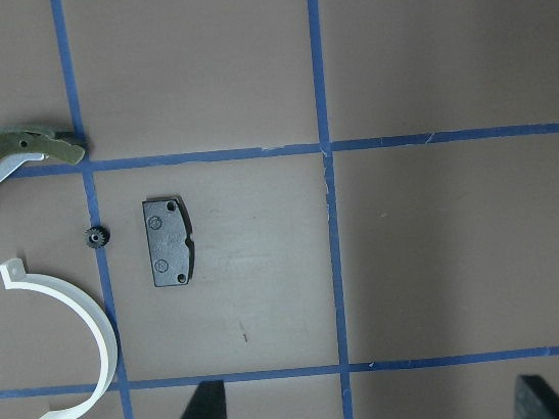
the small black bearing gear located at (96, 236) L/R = left
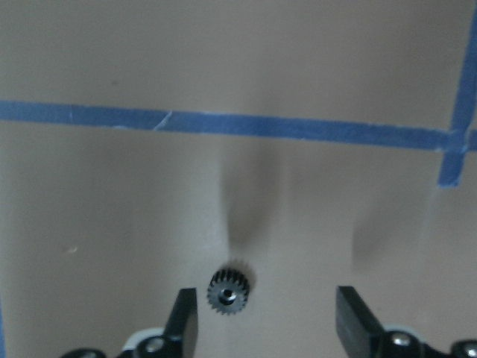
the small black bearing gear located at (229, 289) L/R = left
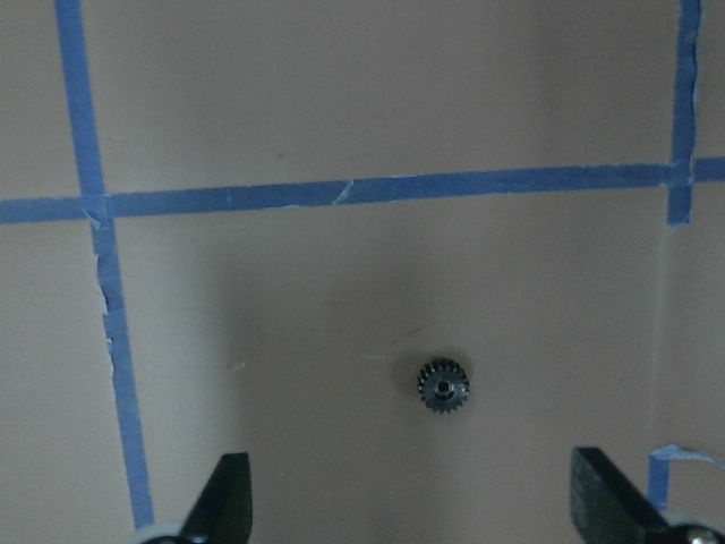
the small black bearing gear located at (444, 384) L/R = right
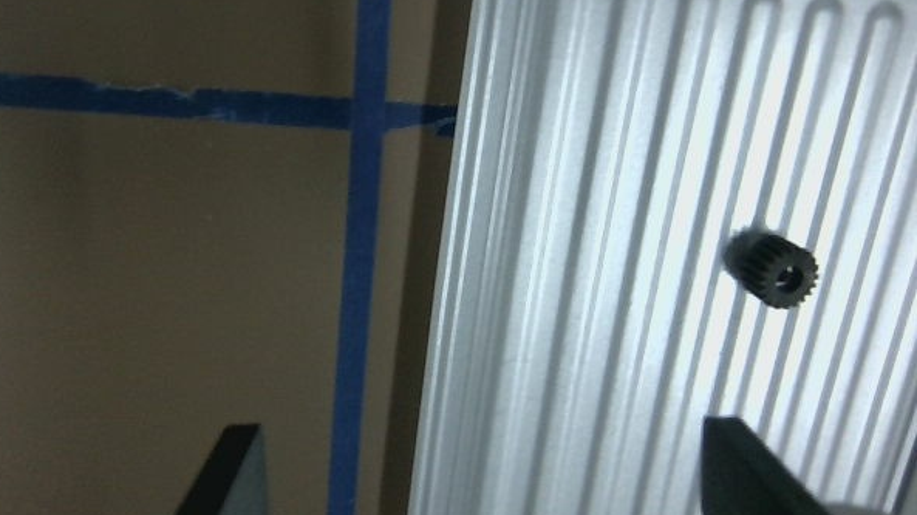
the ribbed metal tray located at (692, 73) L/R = right
